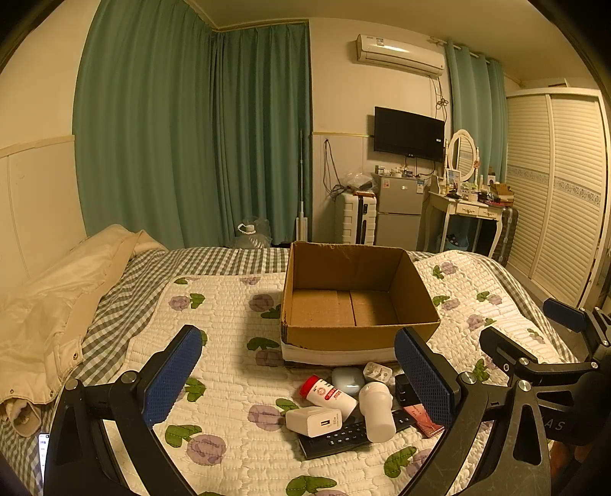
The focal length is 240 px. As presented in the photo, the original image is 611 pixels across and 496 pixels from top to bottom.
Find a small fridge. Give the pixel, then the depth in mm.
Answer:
(399, 214), 1744 mm

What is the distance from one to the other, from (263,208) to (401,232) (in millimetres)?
1300

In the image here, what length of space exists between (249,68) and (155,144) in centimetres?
136.5

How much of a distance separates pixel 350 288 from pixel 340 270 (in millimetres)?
52

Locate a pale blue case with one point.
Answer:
(348, 378)

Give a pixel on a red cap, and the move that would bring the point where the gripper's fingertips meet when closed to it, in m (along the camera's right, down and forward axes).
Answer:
(309,385), offset (0.017, 0.127, 0.145)

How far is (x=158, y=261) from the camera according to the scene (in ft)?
1.901

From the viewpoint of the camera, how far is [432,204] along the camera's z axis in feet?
6.071

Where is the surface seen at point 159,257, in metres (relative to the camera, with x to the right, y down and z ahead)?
(-0.398, -0.011, 0.603)

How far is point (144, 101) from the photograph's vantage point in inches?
34.58

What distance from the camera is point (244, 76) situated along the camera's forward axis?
5.585 feet

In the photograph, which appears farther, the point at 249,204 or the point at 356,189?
the point at 249,204

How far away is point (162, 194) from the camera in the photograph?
4.046 feet

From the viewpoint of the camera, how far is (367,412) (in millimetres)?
224

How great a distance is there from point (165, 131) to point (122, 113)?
0.400 metres

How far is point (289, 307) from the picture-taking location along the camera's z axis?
0.367m

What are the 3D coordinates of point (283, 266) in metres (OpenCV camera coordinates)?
(-0.031, 0.011, 0.545)

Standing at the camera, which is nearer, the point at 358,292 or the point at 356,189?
the point at 358,292

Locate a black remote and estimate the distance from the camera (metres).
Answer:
(344, 437), 0.206 metres

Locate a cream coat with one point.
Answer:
(57, 305)

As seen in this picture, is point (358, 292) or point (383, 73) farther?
point (383, 73)

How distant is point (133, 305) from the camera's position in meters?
0.384

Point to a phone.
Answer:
[43, 454]
